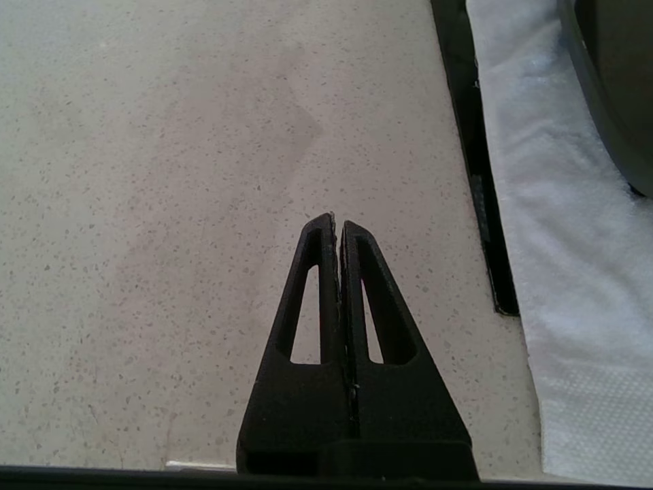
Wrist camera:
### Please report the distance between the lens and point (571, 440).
28.7 cm

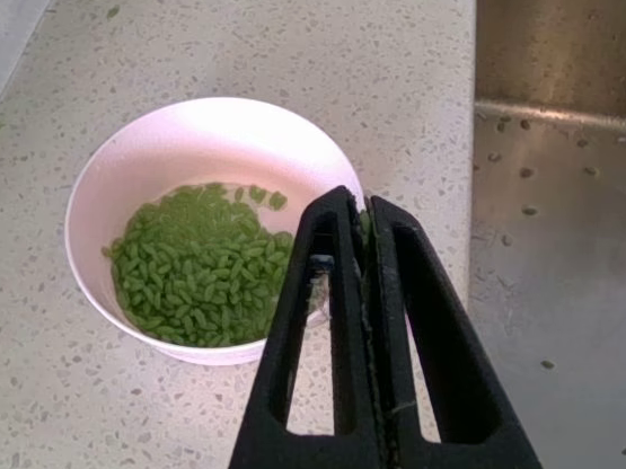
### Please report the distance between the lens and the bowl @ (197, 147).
31.0 cm

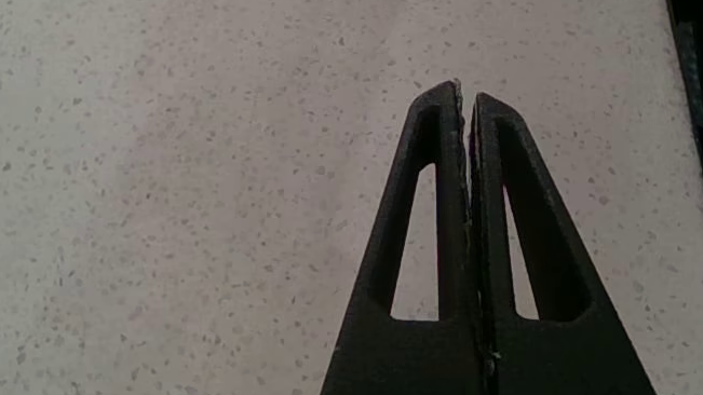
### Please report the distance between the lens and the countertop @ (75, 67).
39.4 cm

